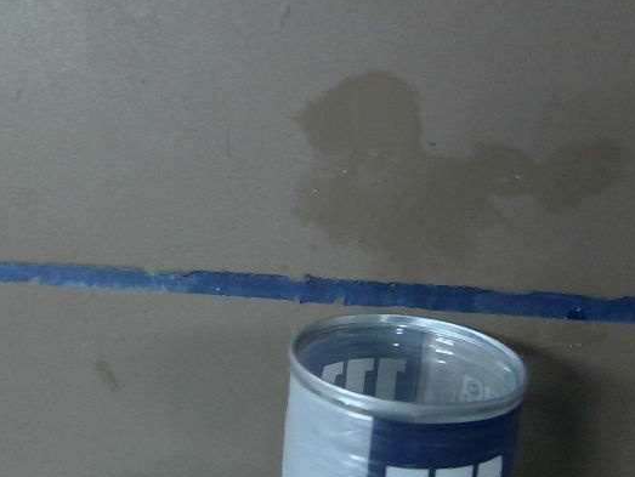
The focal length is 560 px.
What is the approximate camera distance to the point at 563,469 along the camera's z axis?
0.713 feet

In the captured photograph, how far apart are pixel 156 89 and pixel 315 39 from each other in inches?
2.73

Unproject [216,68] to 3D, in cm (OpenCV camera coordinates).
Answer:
(-4.0, -6.8, 22.4)

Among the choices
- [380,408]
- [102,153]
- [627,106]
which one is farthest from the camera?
[102,153]

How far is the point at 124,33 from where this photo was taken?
23.1 cm

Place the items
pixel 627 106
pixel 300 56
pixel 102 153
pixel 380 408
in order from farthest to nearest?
pixel 102 153
pixel 300 56
pixel 627 106
pixel 380 408

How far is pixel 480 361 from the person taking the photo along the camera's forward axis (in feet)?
0.667

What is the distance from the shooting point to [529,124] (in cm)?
20.2

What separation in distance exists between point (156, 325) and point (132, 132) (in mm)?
84

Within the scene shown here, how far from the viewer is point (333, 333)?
210mm

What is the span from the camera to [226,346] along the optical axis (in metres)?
0.241

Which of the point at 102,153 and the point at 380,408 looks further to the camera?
the point at 102,153

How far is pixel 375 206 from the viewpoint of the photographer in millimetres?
218

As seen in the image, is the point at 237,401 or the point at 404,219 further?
the point at 237,401

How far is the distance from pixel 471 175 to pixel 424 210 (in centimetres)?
2.1

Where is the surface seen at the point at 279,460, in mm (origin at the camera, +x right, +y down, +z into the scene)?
(-16, 95, 244)

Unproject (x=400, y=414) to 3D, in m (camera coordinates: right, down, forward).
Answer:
(0.022, 0.046, 0.150)

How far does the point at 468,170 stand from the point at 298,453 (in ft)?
0.378

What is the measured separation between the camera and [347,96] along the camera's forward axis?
214 millimetres

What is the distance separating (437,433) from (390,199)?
0.094 meters

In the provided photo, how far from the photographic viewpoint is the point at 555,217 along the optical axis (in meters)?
0.205

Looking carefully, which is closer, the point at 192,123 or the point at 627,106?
the point at 627,106

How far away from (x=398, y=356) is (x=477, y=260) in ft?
0.156
